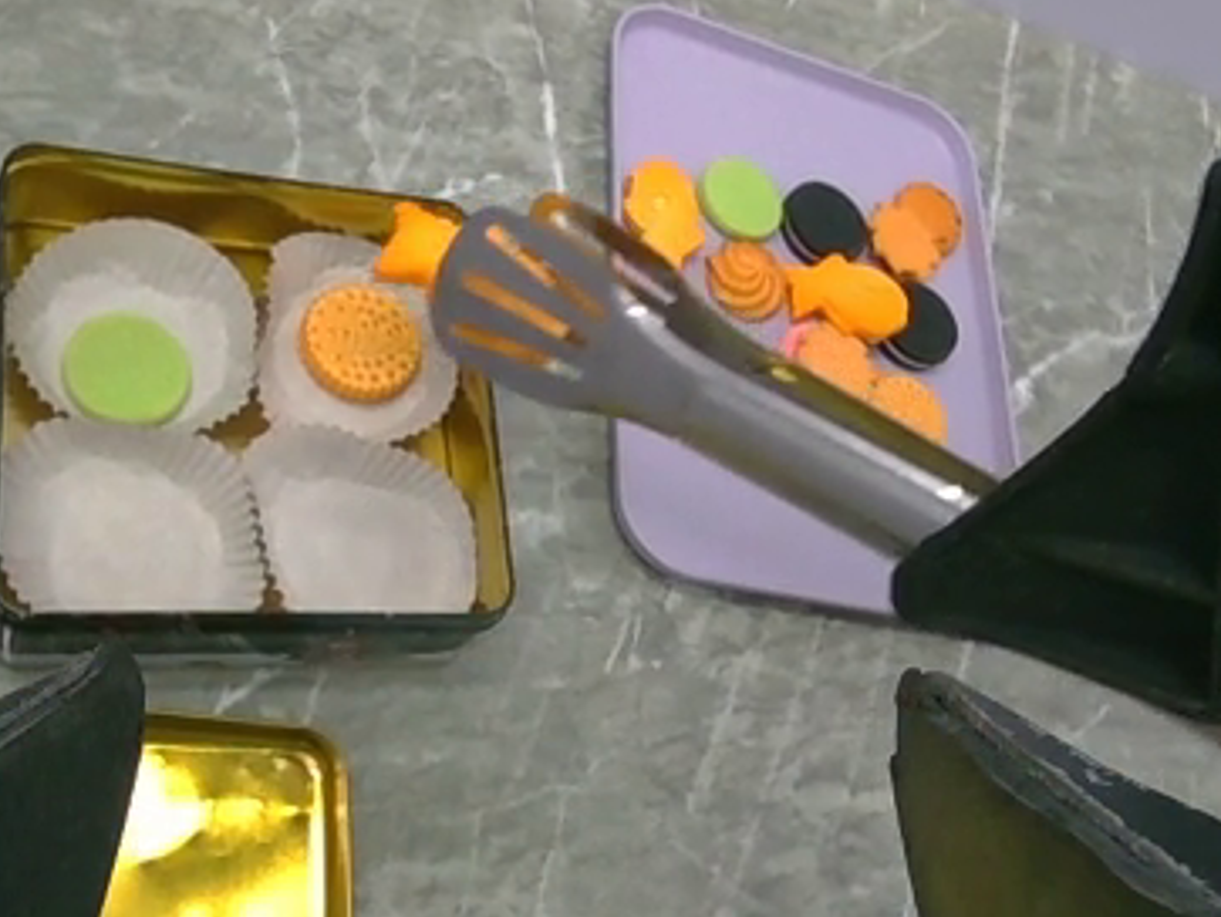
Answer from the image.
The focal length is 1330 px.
(1) Which side border of the image, right or left, has less space between it and the orange cookie near (355, 332)?
Solution: left
(2) To widen the gap between the lime green cookie near (123, 365) and the orange cookie near (355, 332) by nudging only the orange cookie near (355, 332), which side of the orange cookie near (355, 332) do you touch, right or left, in the camera's view?
Solution: left
(3) If the gripper is at the image centre, which way, left or right, must it move in the image to reach the gold tin near (48, 190)?
Solution: left
(4) If the camera panned left, would the lime green cookie near (123, 365)'s distance from the centre of the view grow?
Solution: no
